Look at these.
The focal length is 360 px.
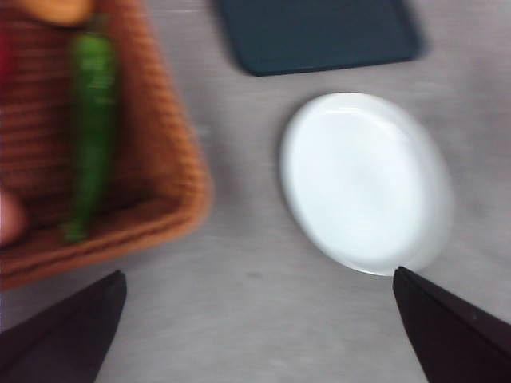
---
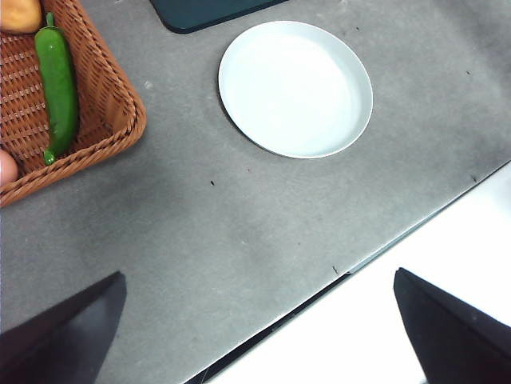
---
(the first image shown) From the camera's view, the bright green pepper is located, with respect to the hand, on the left.
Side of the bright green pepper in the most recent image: left.
